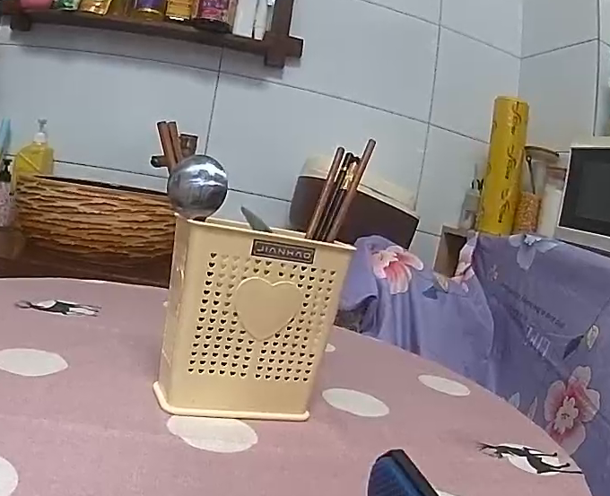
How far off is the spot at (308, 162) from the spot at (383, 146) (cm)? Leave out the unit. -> 28.3
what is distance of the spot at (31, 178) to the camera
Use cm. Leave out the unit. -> 93.0
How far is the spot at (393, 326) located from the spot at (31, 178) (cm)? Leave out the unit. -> 71.6
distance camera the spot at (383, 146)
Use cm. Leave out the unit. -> 149.3
